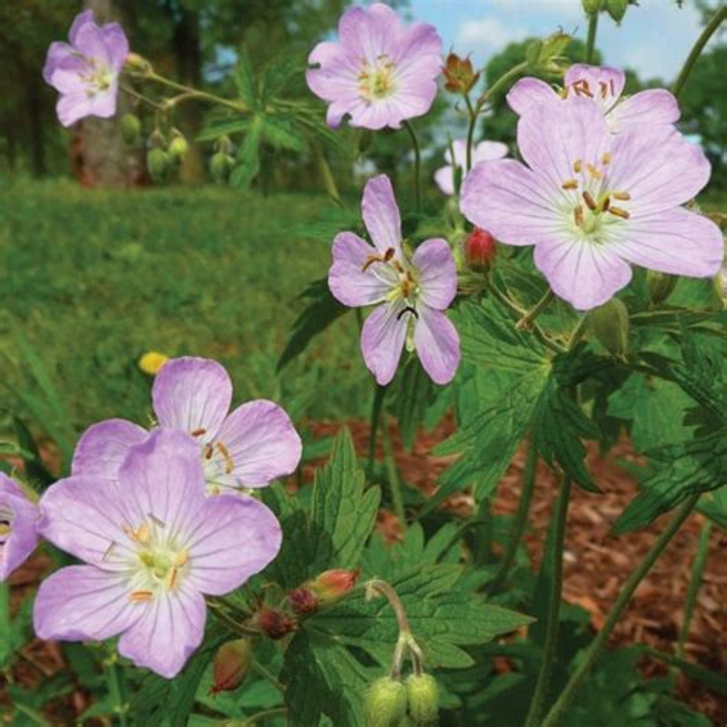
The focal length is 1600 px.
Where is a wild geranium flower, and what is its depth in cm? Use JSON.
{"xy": [597, 203], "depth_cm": 20.5}
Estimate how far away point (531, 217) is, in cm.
20.3
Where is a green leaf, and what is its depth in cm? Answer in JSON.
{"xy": [312, 319], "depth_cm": 29.9}
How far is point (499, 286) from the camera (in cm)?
22.8
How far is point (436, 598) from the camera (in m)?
0.22
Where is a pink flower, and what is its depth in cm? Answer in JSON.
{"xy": [148, 554], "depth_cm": 19.0}
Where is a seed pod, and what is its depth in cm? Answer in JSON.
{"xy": [611, 325], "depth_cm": 20.5}
